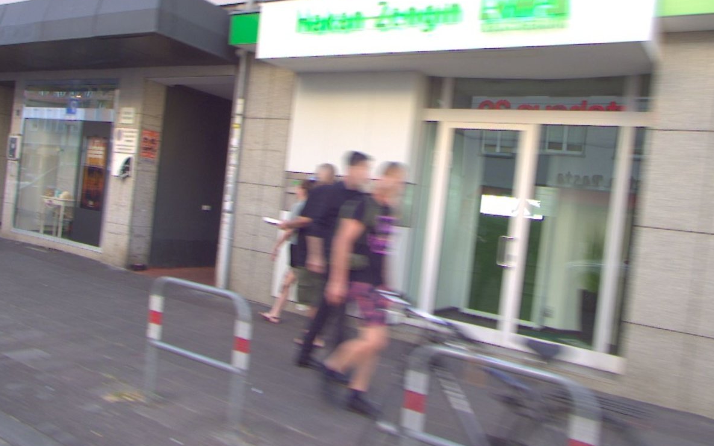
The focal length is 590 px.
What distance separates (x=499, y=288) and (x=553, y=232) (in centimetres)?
102

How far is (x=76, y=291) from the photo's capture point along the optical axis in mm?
7732

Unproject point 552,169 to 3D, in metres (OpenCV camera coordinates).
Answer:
(2.55, -0.67, 7.65)

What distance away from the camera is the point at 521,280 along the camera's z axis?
6.35 meters

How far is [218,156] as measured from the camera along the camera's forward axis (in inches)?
431

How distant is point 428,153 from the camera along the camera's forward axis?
290 inches

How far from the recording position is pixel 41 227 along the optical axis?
11.2 metres

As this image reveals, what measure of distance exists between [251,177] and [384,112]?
221 cm

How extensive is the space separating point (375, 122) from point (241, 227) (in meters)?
2.51

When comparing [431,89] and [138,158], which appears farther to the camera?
[138,158]

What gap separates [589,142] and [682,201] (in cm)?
225

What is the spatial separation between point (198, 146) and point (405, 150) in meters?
5.04

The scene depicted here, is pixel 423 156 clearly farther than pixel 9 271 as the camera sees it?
No

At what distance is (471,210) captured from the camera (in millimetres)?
8435

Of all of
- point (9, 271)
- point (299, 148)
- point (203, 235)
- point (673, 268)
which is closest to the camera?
point (673, 268)

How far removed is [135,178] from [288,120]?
10.5ft

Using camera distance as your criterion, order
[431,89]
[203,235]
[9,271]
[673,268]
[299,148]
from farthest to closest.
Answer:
[203,235], [9,271], [299,148], [431,89], [673,268]

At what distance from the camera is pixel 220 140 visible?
35.9ft

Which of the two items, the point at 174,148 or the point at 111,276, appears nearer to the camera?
the point at 111,276

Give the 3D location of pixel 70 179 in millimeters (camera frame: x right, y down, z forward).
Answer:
(-5496, -811, 11592)

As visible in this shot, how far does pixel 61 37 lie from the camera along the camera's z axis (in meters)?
8.19

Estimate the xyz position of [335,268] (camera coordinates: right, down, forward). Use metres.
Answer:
(-0.16, 0.31, 4.23)

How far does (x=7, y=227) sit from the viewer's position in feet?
38.4
